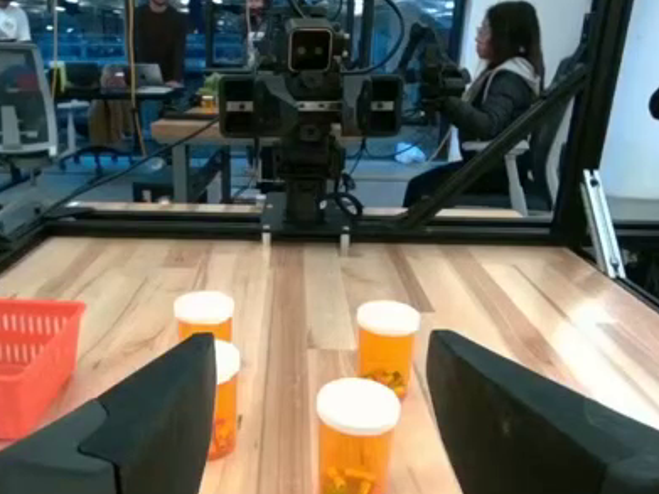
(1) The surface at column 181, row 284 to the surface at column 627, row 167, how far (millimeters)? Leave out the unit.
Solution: 3871
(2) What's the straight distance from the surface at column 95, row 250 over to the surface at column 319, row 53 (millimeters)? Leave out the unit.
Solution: 375
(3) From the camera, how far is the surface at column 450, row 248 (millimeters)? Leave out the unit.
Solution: 754
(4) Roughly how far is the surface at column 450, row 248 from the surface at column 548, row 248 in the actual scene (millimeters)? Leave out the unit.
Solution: 137
